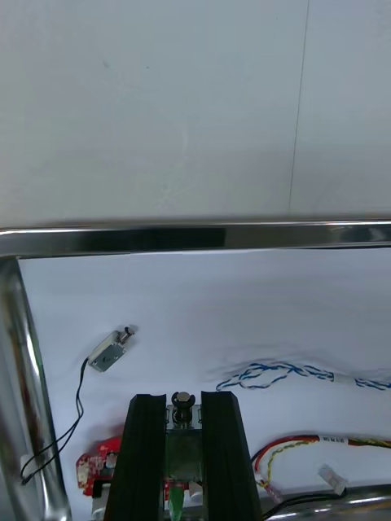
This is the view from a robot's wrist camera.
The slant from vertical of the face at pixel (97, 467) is 85 deg.
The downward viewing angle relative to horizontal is 68 deg.
